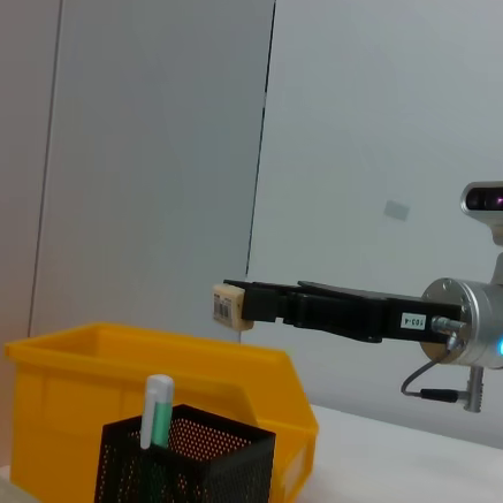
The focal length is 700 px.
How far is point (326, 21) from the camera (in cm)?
94.8
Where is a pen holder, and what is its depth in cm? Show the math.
Position in the image: (216, 459)
Edge pixels: (100, 454), (273, 454)
Size in pixels = 273 - 100 = 173 px
True size ≈ 9.7 cm
Distance from the camera = focal length × true size / size in pixels = 700 × 9.7 / 173 = 39.2 cm
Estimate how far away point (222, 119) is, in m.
0.881
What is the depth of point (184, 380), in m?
0.485
